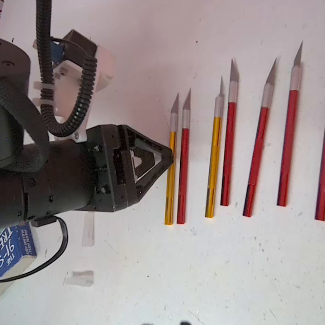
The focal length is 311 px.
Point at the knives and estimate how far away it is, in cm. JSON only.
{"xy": [288, 146], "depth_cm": 27.3}
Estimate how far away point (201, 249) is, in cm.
31.0
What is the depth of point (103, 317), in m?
0.37
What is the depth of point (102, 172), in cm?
25.8
